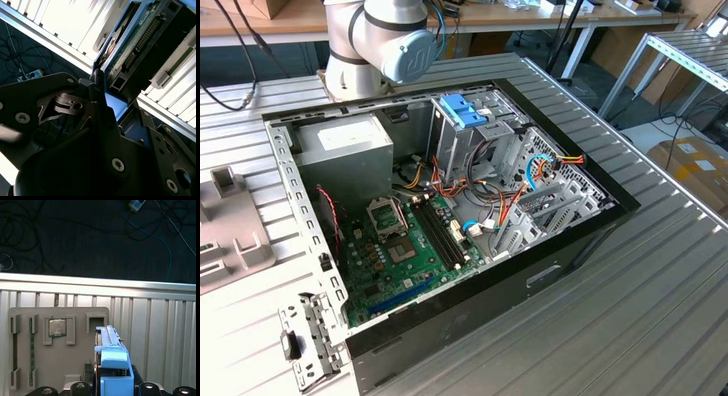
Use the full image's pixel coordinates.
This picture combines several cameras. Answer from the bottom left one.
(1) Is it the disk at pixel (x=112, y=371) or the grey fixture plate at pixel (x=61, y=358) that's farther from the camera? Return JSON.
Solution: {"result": "grey fixture plate"}
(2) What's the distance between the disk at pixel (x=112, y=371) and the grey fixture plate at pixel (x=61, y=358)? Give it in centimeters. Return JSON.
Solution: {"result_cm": 30.5}
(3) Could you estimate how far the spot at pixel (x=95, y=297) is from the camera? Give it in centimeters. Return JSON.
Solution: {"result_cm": 41.8}
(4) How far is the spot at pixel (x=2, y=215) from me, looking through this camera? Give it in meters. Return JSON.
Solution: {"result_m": 1.223}
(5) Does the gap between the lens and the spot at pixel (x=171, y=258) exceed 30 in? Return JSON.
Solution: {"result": true}
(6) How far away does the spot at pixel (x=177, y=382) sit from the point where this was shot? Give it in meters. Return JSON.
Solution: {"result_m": 0.423}
